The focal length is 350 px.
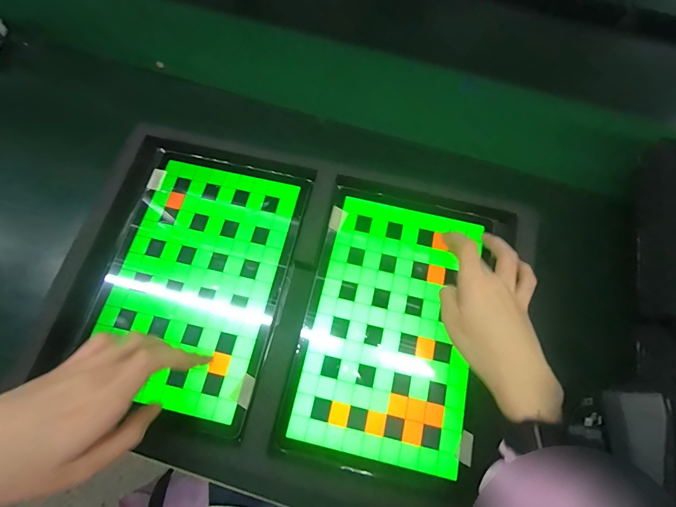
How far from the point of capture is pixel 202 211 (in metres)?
0.360

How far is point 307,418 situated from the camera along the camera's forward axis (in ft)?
0.999

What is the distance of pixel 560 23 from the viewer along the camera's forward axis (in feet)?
1.677

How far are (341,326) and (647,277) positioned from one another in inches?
11.44

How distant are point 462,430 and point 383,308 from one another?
0.124 metres

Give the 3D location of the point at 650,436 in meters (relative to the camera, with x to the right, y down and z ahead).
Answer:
(0.171, 0.100, 0.191)

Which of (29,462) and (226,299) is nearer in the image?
(29,462)

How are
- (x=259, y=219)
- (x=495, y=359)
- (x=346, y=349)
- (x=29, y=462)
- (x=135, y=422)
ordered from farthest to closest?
(x=259, y=219) → (x=346, y=349) → (x=495, y=359) → (x=135, y=422) → (x=29, y=462)

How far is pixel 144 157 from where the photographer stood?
368 millimetres

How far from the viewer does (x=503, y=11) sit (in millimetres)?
524

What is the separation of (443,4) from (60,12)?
1.757 feet

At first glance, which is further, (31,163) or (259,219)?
(31,163)

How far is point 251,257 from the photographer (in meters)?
0.346

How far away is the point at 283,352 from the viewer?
319 millimetres

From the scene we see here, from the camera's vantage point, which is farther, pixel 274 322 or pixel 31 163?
pixel 31 163

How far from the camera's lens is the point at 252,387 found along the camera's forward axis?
307mm

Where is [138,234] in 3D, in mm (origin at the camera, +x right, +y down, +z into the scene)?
(-199, -19, 349)

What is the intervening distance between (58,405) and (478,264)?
29.7 centimetres

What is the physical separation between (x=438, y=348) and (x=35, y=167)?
678 millimetres

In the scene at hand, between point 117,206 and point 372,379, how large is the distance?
0.975ft

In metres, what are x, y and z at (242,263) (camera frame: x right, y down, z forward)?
(-0.094, 0.010, 0.343)

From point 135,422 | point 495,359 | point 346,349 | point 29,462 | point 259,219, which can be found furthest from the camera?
point 259,219

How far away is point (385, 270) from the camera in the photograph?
1.142 feet
